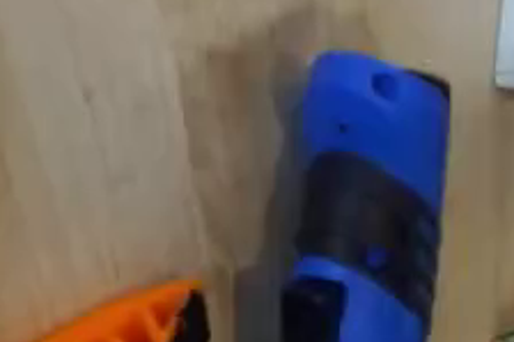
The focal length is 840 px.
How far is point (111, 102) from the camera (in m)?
0.176
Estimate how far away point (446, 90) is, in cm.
21.1
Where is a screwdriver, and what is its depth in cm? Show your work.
Pixel: (347, 336)
Opposite edges: (280, 317), (426, 337)
Span in pixels = sqrt((426 - 280)**2 + (337 - 317)**2) = 147 px
Physical span ~ 3.9 cm
Distance from the camera = focal length * physical span / span in pixels = 840 * 3.9 / 147 = 22.3 cm
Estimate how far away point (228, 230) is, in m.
0.210
